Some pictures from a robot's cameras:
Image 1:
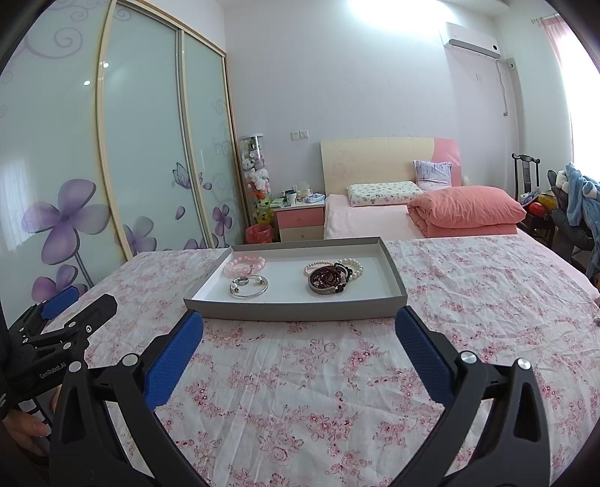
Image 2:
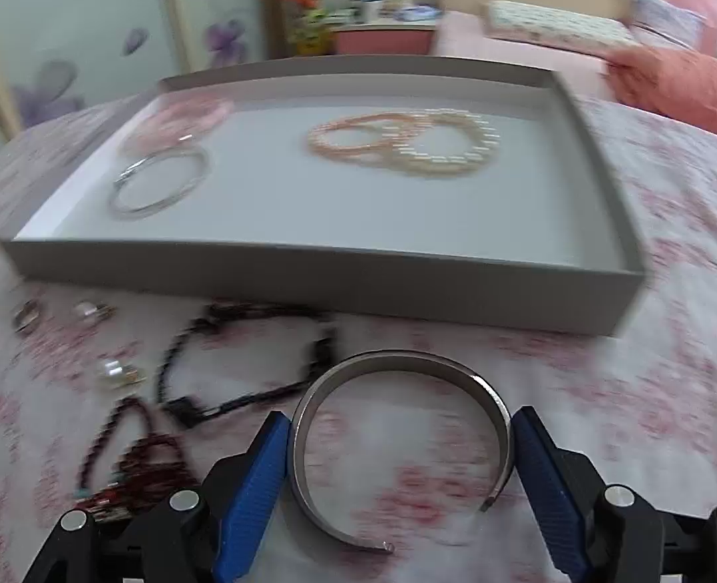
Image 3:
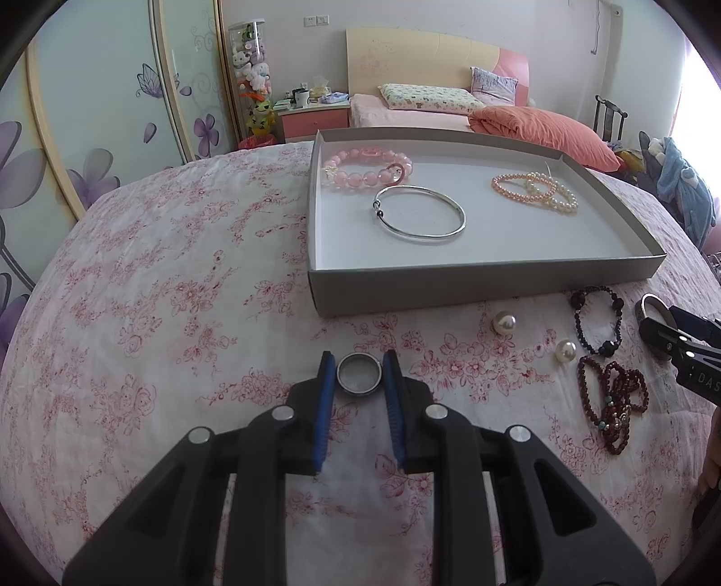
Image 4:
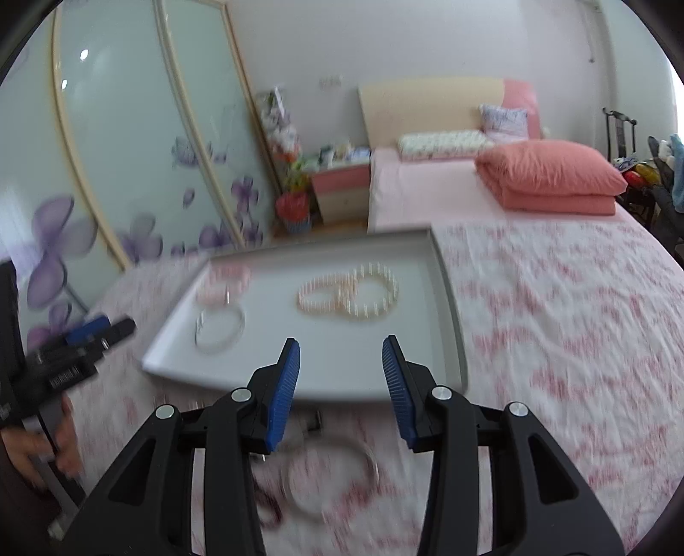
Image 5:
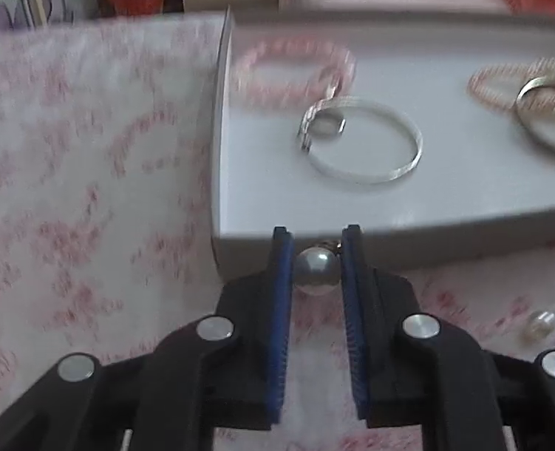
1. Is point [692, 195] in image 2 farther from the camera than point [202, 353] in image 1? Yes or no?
No
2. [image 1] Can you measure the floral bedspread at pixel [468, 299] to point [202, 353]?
15.3 inches
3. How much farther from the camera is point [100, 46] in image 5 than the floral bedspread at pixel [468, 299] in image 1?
2.7 inches
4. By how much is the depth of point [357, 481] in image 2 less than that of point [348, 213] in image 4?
74.3 inches
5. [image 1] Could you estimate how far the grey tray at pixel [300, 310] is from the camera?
11.5 inches
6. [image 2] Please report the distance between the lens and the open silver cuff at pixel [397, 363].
5.3 inches
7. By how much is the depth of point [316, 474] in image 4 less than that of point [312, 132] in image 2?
4.1 inches
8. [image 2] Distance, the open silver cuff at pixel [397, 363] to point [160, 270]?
4.0 inches
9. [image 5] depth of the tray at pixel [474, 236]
7.3 inches
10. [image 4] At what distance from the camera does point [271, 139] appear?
72.1 inches
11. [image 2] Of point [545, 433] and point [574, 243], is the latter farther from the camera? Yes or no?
Yes
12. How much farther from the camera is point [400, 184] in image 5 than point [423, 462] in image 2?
4.8 inches
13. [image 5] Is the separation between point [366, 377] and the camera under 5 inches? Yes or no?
Yes
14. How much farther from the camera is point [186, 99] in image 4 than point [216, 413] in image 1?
34.7 inches
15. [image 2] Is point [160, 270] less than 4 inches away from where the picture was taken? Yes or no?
No
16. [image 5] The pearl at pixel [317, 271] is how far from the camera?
4.7 inches
